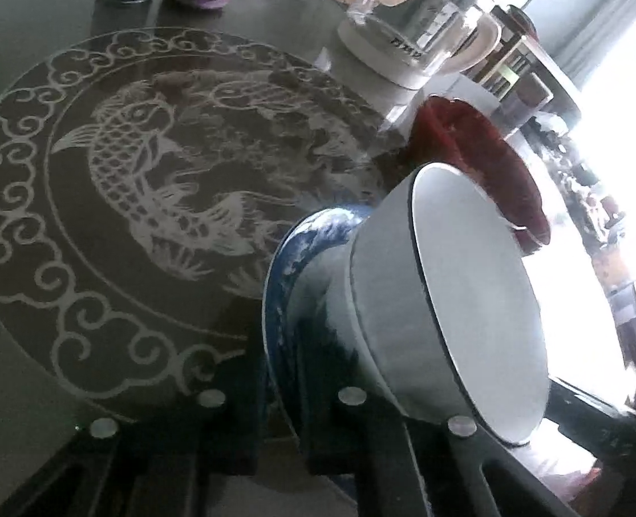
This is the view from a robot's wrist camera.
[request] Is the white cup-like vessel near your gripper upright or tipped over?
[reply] Tipped on its side
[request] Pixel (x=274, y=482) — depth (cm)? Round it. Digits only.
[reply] 14
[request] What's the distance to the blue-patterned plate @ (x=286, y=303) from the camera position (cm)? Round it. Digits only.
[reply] 12
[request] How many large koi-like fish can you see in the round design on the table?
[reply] There are two fish in the round design.
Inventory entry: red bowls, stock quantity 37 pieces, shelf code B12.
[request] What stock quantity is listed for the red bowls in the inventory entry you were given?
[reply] The listed stock quantity is 37 pieces.
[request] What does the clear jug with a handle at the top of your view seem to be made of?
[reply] Glass or clear plastic
